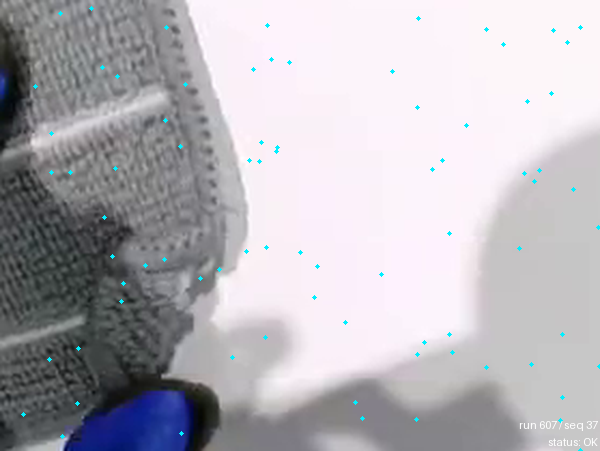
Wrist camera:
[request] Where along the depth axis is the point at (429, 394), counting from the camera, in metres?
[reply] 0.14
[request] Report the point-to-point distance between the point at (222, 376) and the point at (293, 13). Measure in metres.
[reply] 0.06
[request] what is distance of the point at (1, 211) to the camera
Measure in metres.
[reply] 0.15
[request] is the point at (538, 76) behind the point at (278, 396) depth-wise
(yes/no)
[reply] no
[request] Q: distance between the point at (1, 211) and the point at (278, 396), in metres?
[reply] 0.05
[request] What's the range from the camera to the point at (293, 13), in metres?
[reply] 0.13
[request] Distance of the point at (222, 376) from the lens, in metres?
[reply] 0.15
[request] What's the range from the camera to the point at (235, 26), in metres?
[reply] 0.14
